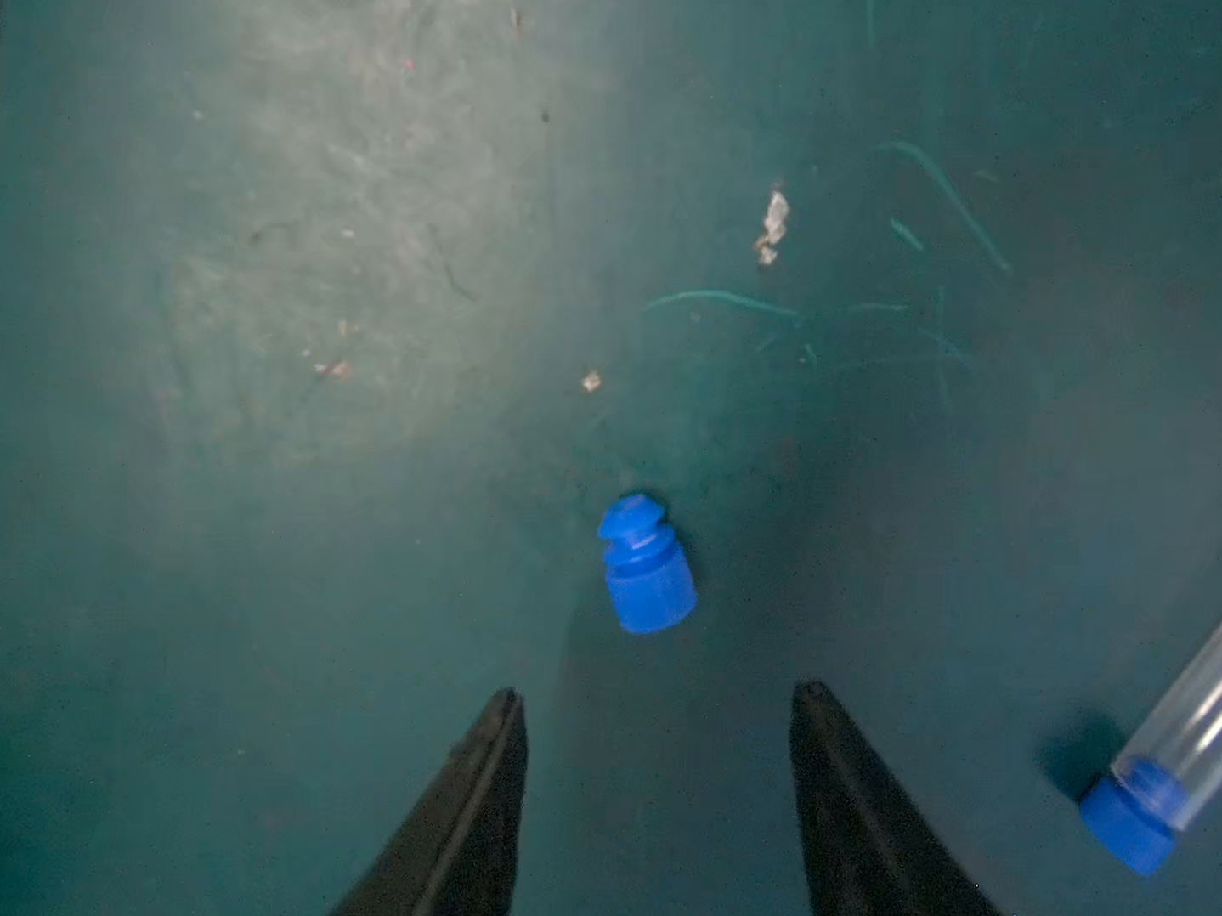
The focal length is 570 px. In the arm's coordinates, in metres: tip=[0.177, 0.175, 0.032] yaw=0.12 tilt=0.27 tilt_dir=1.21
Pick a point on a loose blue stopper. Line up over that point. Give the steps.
Loose blue stopper: at (647, 568)
Going straight down, the gripper lands at: (635, 633)
Offset right in the image ~ 0.001 m
Offset up in the image ~ 0.017 m
Image right, in the arm's axes = (cos(yaw), sin(yaw)) = (cos(0.12), sin(0.12)) = (0.993, 0.120)
Image up, in the arm's axes = (-sin(yaw), cos(yaw)) = (-0.120, 0.993)
Move = offset right * image right + offset up * image up = 0.001 * (0.993, 0.120) + 0.017 * (-0.120, 0.993) = (-0.001, 0.017) m
Target = tip + move = (0.177, 0.175) + (-0.001, 0.017) = (0.176, 0.192) m
Distance to move = sqrt((-0.001)**2 + 0.017**2) = 0.017 m
Lined up before moving (within 0.02 m)? 0.017 < 0.02, so yes
